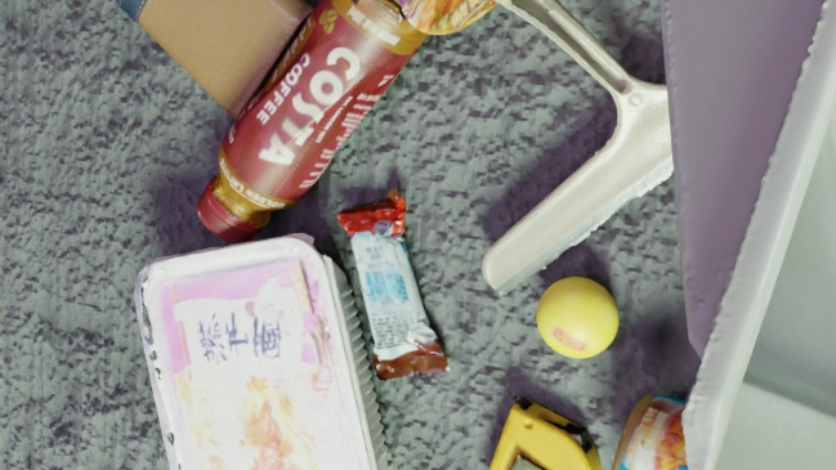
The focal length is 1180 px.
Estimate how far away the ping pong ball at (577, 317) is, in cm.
59.3
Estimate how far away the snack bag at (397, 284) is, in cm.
65.5
